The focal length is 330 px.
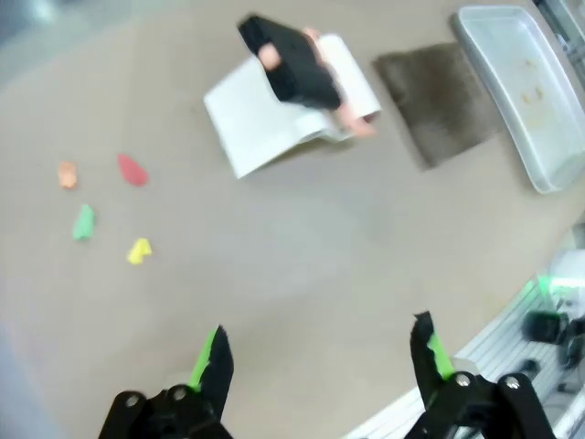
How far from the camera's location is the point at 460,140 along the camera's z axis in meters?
0.42

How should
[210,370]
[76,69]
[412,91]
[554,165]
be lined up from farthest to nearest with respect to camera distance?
[554,165], [412,91], [76,69], [210,370]

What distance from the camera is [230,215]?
0.35 metres

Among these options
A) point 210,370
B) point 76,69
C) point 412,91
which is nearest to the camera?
point 210,370

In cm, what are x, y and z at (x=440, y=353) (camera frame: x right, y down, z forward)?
(4.9, 4.3, 9.8)

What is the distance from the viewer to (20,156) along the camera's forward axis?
0.29m

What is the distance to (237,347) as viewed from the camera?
0.33m

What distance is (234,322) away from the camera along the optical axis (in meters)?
0.34

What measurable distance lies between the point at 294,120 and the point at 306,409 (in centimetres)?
31.3

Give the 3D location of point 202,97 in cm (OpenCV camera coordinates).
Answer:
(-10.3, -14.4, 35.0)

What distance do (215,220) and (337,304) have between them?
164mm

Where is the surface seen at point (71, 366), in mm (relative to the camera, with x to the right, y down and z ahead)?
(-240, 154, 280)

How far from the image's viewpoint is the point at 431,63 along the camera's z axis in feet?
1.40

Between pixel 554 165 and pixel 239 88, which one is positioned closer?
pixel 239 88

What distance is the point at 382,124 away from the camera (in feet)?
1.33

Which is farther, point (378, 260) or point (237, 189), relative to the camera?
point (378, 260)

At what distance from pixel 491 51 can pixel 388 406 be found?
0.62m

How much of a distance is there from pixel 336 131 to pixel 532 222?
1.331ft

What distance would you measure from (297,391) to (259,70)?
347 millimetres

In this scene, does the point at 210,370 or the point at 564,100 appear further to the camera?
the point at 564,100

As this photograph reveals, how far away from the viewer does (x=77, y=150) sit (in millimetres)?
308

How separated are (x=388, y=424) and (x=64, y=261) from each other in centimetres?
57.5

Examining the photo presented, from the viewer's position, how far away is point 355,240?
0.38 m
